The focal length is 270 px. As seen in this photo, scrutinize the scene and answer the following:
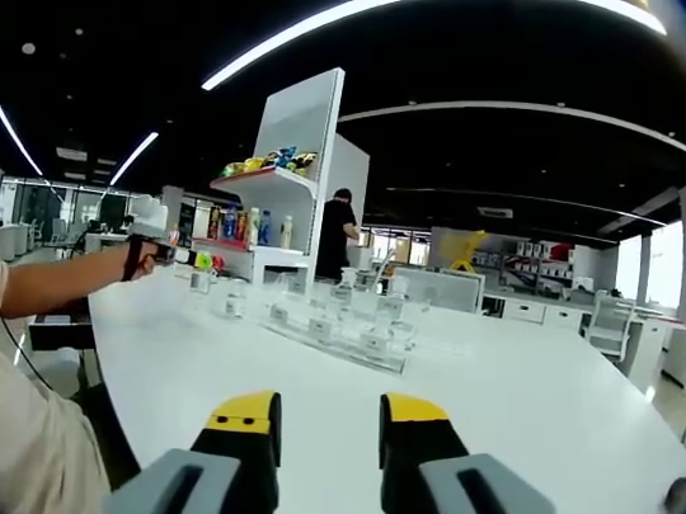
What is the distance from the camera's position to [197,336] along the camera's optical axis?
0.427 m

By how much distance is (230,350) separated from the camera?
1.326ft

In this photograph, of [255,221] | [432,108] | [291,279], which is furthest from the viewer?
[432,108]

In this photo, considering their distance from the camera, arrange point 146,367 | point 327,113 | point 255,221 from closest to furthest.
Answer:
point 146,367, point 255,221, point 327,113

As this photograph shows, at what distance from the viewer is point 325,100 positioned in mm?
1402

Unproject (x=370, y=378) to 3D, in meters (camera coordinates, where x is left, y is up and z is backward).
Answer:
(-0.044, -0.189, -0.386)

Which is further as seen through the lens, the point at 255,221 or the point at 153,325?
the point at 255,221

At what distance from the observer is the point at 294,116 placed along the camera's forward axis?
5.114 feet

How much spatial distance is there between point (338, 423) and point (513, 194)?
5.298 metres

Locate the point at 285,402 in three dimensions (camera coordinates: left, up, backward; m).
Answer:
(0.069, -0.176, -0.283)

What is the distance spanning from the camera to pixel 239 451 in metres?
0.061

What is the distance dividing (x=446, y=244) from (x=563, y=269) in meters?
4.634

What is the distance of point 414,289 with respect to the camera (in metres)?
1.297

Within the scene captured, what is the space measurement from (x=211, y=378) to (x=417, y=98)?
3.011m

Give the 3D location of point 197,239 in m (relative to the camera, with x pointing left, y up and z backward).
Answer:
(0.853, 0.111, -1.410)

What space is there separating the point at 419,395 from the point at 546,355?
458 mm

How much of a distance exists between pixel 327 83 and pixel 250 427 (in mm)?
1761

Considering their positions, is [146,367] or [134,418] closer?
[134,418]

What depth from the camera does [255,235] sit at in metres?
1.212

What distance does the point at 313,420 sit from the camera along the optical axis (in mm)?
257

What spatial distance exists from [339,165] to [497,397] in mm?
3565

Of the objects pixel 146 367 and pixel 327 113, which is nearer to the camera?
pixel 146 367

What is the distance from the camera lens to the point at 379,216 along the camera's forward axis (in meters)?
5.533
